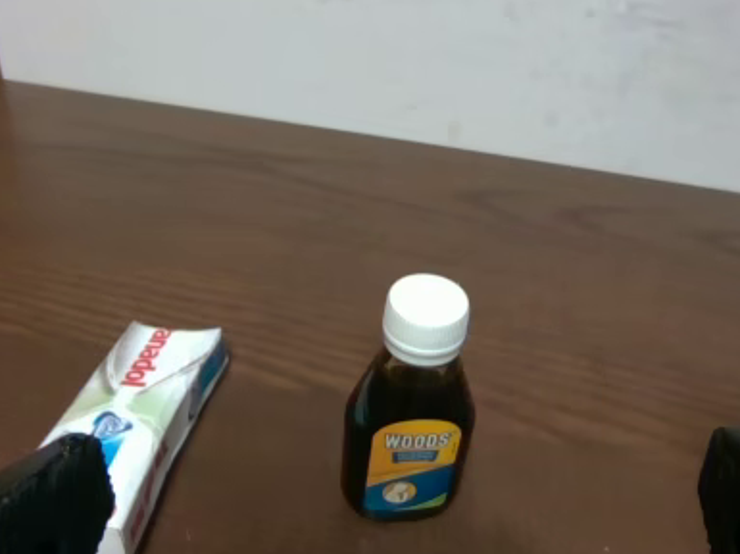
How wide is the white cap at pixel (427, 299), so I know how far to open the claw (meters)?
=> about 0.028 meters
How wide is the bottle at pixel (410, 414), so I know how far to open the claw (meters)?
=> about 0.048 meters
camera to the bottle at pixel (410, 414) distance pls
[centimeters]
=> about 23.2 centimeters
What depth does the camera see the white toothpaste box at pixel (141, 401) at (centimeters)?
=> about 27.3 centimeters
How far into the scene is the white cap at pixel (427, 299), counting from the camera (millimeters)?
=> about 221 millimeters
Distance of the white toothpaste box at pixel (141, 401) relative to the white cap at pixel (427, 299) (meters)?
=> about 0.142 meters
